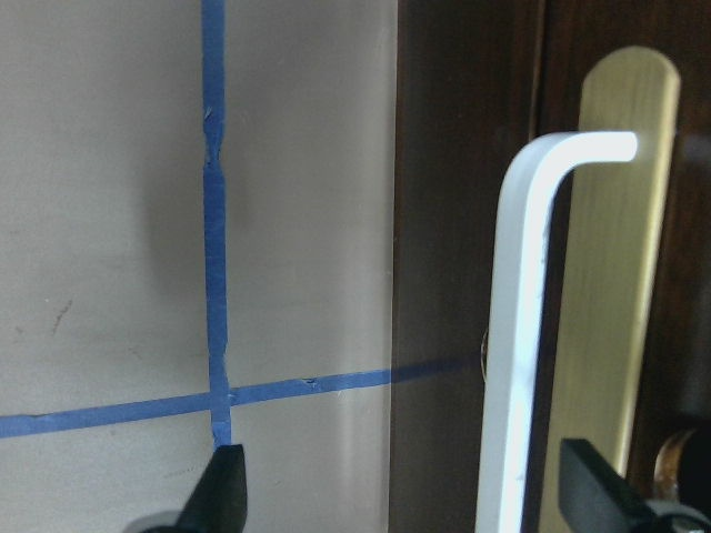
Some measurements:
How far do I need to slide sideways to line up with the brass plate near (x=606, y=277)? -> Right 5.5 cm.
As the gripper's camera sees it, which way, up or down, to aim at the brass plate near (x=606, y=277)? -> Up.
